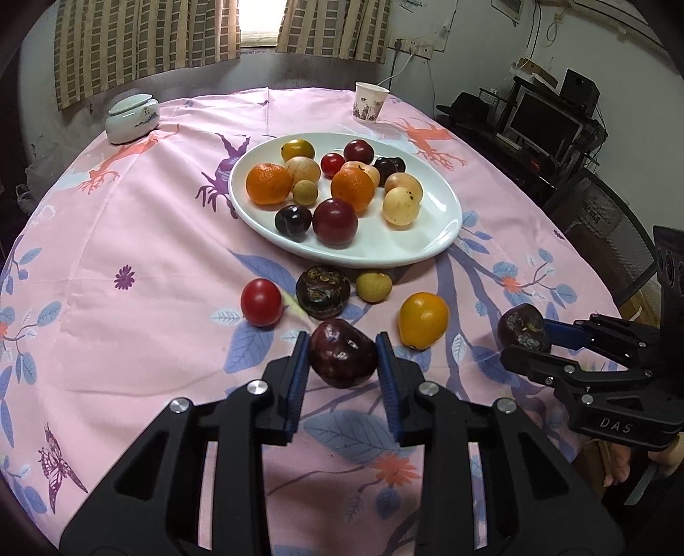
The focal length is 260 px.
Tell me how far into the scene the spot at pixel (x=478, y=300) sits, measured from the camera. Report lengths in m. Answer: The depth is 0.226 m.
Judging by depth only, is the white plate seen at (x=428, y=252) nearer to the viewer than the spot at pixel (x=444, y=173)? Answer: Yes
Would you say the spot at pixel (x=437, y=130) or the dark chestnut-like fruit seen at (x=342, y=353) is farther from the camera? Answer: Looks like the spot at pixel (x=437, y=130).
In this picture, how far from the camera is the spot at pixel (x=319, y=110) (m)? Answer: Around 0.509 m.
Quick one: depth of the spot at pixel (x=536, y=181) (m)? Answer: The depth is 0.787 m.
